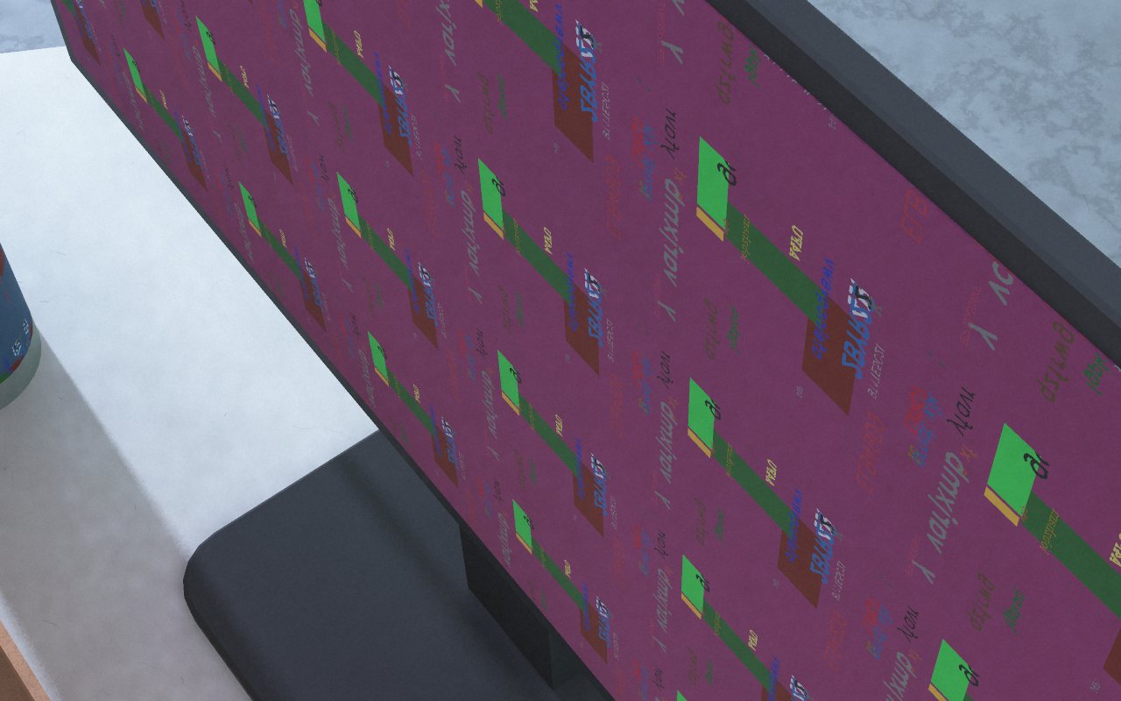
Q1. Guess how far the spot at column 578, row 236 is from the lens. Report lengths in mm. Roughly is fine. Reply in plain English.
A1. Close to 443 mm.

Q2. For this image, is the spot at column 444, row 445 less than 1000 mm away from the camera? True or false?
A2. true

Q3. How far is the spot at column 166, row 163 located from the spot at column 578, row 236, in mm? Roughly is fine. Reply in plain English.
A3. Just about 354 mm.

Q4. Would you say the spot at column 193, row 354 sits under 500 mm away from the camera? True or false?
A4. false

